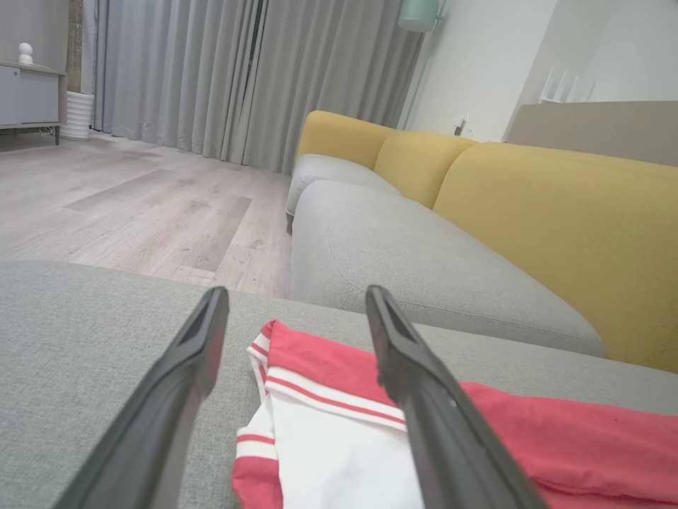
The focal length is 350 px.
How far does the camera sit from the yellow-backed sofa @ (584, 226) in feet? 2.9 ft
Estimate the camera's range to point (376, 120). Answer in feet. 11.7 ft
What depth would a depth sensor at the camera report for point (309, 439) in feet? 0.6 ft
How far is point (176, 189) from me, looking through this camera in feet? 6.6 ft
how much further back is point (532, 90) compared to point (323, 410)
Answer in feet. 5.1 ft
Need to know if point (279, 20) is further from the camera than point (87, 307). Yes
